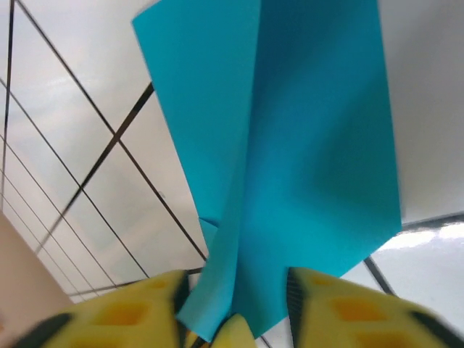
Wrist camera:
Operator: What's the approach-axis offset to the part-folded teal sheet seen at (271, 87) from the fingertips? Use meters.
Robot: about 0.034m
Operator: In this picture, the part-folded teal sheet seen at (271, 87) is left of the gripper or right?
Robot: right
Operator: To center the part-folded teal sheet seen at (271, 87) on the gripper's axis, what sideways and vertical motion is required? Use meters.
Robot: 0.011m right / 0.056m up
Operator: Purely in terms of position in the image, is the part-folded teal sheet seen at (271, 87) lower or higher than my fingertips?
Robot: higher
